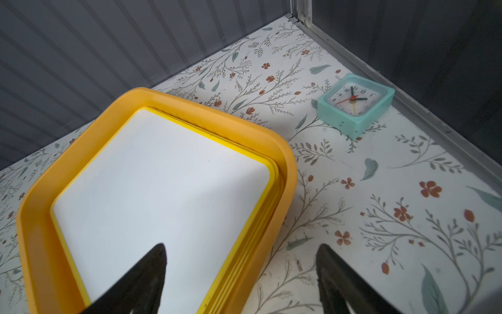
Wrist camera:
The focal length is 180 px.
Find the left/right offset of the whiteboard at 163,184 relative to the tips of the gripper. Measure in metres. left: 0.097 m
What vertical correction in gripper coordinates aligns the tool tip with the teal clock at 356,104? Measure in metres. up: 0.043 m
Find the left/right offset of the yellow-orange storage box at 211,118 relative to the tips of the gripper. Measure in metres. left: 0.041 m
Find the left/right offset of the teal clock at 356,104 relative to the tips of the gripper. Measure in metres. right: 0.135 m
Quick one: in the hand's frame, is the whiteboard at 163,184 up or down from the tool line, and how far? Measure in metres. down: 0.035 m
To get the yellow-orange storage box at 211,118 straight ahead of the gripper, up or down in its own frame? up
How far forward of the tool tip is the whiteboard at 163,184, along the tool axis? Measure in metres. 0.108 m
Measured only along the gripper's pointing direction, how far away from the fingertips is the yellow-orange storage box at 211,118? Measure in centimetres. 14.8 cm
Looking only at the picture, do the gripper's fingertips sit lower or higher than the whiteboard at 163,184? lower
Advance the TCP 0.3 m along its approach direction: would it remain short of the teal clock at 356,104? nope
